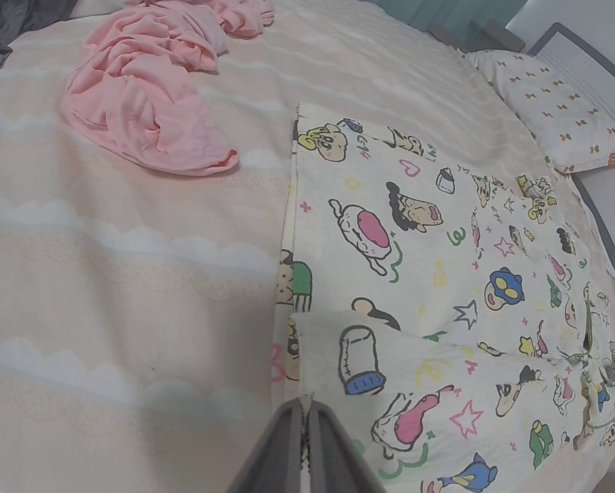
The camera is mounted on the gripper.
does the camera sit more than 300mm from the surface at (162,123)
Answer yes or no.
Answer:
No.
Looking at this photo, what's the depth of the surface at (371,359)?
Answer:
In camera coordinates, the surface at (371,359) has a depth of 11.2cm.
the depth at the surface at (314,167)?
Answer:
The range from the camera to the surface at (314,167) is 19.0cm.
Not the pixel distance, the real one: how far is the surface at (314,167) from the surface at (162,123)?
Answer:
The straight-line distance between the surface at (314,167) and the surface at (162,123) is 11.1cm.
